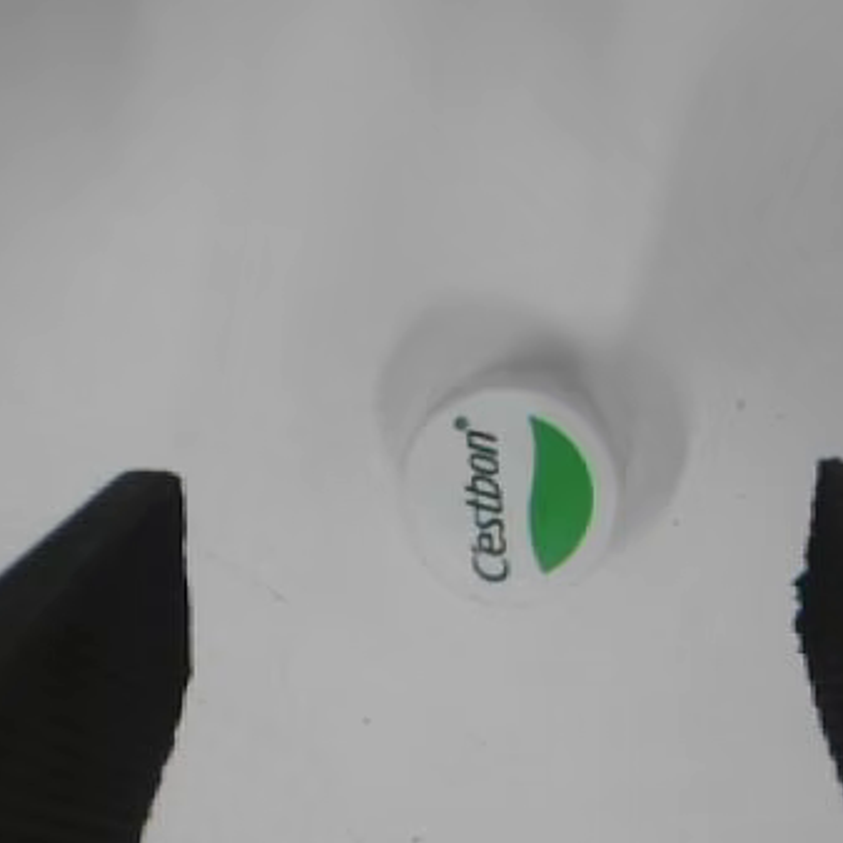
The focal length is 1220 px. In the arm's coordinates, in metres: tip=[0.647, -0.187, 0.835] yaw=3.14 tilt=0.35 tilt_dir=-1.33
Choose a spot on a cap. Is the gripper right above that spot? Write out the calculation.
Cap: at (515, 487)
Where the gripper would land: (522, 466)
Error right in the picture ≈ -0.001 m
Error up in the picture ≈ -0.002 m
Picture right, in the arm's axes = (cos(yaw), sin(yaw)) = (cos(3.14), sin(3.14)) = (-1.000, 0.002)
Picture up, in the arm's axes = (-sin(yaw), cos(yaw)) = (-0.002, -1.000)
Move = error right · picture right + error up · picture up = -0.001 · (-1.000, 0.002) + (-0.002) · (-0.002, -1.000) = (0.001, 0.002) m
New position = tip + move = (0.647, -0.187) + (0.001, 0.002) = (0.648, -0.185) m
Distance to move = √(0.001² + 0.002²) = 0.002 m
Lined up (within 0.02 m)? 0.002 < 0.02, so yes
